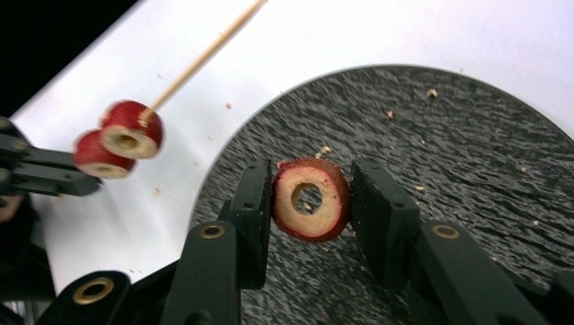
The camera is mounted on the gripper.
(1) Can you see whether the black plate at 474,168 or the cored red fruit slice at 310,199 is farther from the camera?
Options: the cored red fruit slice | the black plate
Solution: the cored red fruit slice
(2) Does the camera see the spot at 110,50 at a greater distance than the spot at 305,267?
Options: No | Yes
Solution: Yes
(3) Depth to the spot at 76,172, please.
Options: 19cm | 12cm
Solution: 19cm
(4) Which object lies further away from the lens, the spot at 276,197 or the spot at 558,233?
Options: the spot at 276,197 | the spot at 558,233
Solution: the spot at 558,233
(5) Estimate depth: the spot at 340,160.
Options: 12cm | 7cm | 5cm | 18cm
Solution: 18cm
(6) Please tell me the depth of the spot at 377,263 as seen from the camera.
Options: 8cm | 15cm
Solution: 8cm
